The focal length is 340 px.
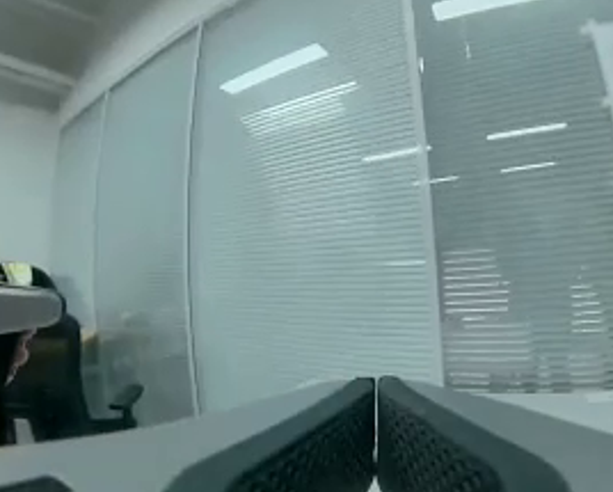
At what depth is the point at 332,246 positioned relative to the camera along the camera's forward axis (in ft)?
3.650

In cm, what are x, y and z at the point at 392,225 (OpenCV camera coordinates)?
(24.7, -5.9, 98.8)

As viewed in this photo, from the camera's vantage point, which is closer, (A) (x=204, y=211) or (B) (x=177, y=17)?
(A) (x=204, y=211)

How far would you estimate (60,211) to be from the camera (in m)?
2.754

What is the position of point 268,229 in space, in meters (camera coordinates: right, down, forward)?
(-0.138, -0.057, 1.278)

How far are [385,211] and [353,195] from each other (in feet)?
0.401

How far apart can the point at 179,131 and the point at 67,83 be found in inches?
87.02

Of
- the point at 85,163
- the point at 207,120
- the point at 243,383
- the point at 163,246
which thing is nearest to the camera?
the point at 243,383

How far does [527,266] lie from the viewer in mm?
761

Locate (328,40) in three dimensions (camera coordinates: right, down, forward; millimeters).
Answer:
(55, -741, 1139)

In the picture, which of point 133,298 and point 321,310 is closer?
point 321,310

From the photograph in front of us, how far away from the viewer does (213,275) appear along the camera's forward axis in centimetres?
146.5

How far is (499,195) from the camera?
2.627ft

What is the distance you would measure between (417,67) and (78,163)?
2.659m

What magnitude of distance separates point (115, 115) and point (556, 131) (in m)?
2.476

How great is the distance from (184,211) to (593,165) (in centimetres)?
157.0

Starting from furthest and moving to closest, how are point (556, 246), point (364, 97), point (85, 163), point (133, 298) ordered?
point (85, 163)
point (133, 298)
point (364, 97)
point (556, 246)

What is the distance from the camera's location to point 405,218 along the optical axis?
3.158 ft

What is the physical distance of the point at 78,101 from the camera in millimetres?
2682

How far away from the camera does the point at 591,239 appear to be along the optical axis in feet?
2.173

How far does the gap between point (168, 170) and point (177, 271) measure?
1.623 ft

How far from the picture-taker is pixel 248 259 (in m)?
1.342
